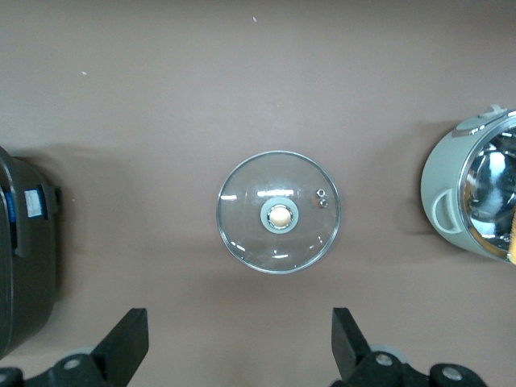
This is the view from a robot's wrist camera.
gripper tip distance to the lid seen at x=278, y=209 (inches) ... 16.4
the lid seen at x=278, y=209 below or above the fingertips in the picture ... above
